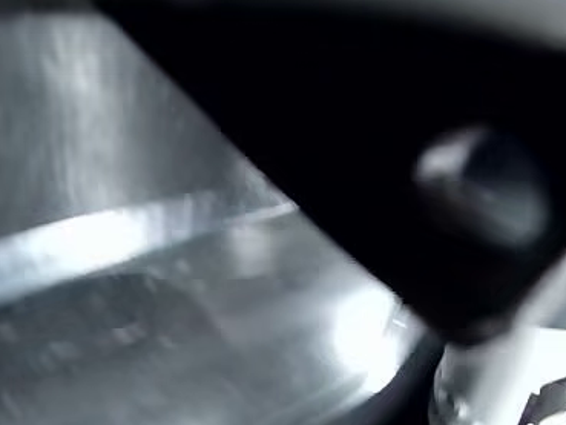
> Say whether point <106, 157> is located less than 0.3 meters from the camera that shot this. Yes or no?
Yes.
> which of point <95, 88> and point <522, 160> does the camera see from farther away
Point <95, 88>, it's more distant.
> Find the distance between point <493, 13> and the camera.
It's 0.073 meters away.
> Which has more distance from the camera: point <114, 2> or point <23, 424>?
Point <23, 424>, I'd say.
> What's the depth to point <141, 191>?
0.145 meters, roughly.
> how far between point <493, 13> and point <106, 157>
0.101 meters
> Estimate, in the real 3D scene, the distance from point <522, 160> to point <23, 424>.
Somewhere around 0.161 meters.
